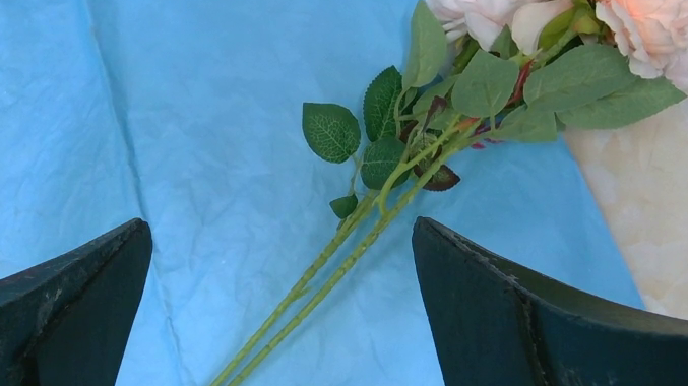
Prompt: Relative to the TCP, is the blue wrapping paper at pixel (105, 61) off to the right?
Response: no

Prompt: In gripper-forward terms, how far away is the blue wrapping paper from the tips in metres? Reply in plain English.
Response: The axial distance from the jaws to the blue wrapping paper is 0.203 meters.

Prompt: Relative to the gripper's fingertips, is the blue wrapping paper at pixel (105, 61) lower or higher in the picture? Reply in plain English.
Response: The blue wrapping paper at pixel (105, 61) is higher in the picture.

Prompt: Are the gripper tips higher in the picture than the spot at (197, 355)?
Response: Yes.

